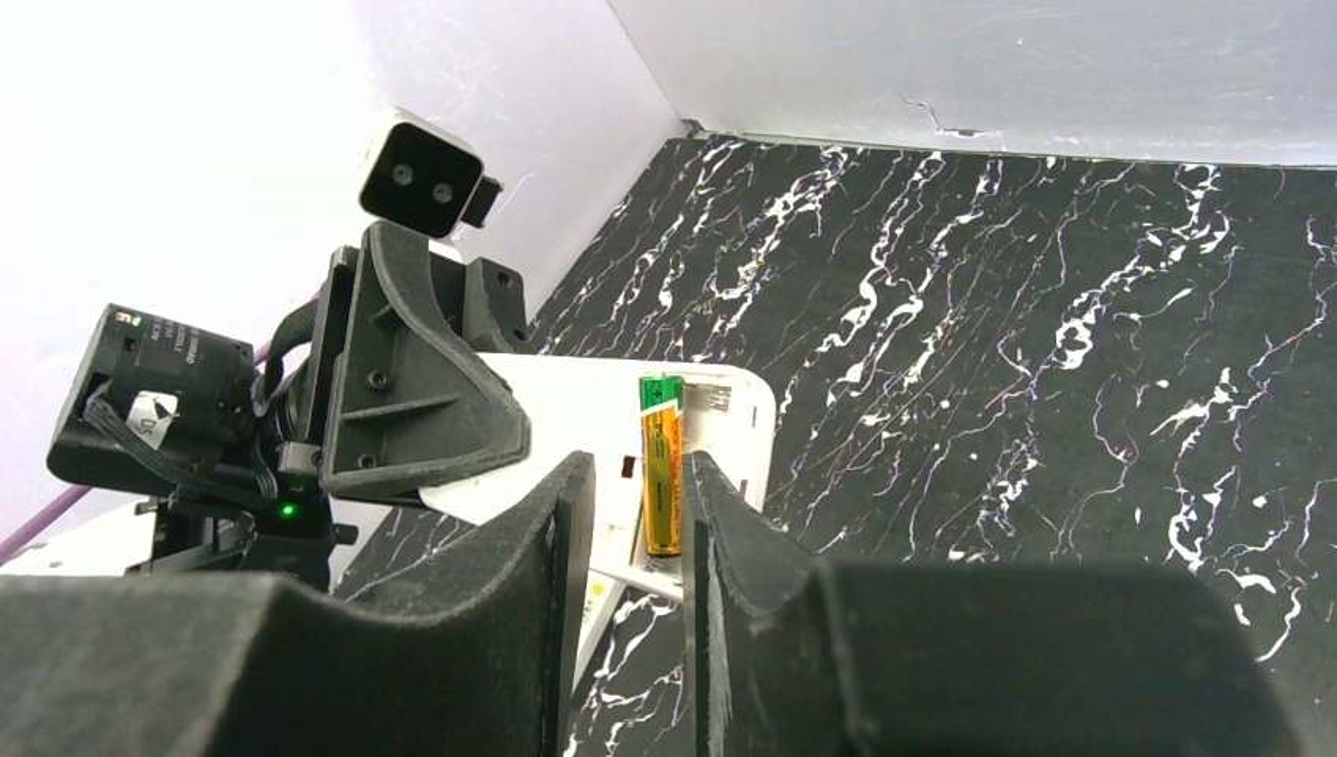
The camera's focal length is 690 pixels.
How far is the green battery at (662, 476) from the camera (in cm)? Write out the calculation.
True size ≈ 4.0 cm
Edge pixels: (662, 376), (662, 555)
Size in pixels = 555 - 376 = 179 px
Distance from the camera = focal length · true size / size in pixels = 690 · 4.0 / 179 = 15.4 cm
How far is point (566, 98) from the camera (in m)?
0.81
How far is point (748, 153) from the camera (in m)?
0.81
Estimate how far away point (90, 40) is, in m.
0.52
